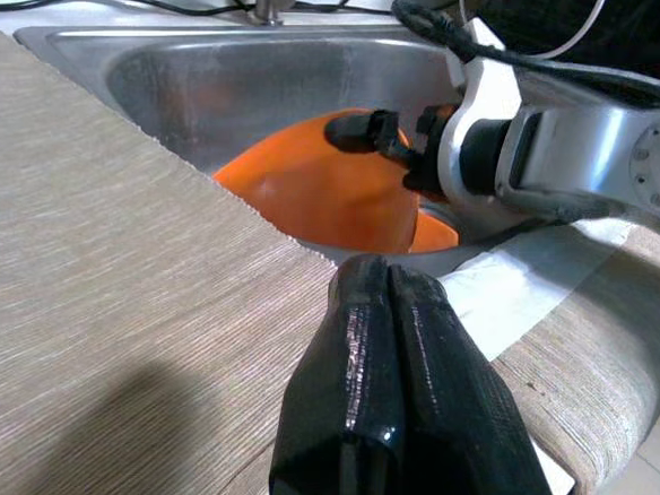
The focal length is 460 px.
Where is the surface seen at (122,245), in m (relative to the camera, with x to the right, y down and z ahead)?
(-0.084, -0.001, 0.190)

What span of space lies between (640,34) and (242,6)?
1.641 feet

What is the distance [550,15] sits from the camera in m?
0.626

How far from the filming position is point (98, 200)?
213 millimetres

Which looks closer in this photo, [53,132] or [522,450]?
[522,450]

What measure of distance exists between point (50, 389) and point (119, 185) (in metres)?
0.116

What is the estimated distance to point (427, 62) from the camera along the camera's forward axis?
2.019 ft

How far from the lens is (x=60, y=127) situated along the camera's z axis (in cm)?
26.7

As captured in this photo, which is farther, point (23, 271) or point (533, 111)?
point (533, 111)

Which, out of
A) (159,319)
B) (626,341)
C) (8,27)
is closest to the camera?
(159,319)

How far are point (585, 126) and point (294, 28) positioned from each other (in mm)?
412

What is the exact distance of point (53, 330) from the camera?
6.02 inches

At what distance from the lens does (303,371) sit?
70mm

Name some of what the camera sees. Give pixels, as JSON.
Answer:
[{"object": "bowl", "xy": [314, 188]}]

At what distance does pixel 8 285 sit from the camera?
0.544 ft

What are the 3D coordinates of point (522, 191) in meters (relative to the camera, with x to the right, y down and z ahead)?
(0.108, -0.031, 0.252)

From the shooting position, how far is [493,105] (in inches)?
10.98

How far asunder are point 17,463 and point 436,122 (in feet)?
0.867
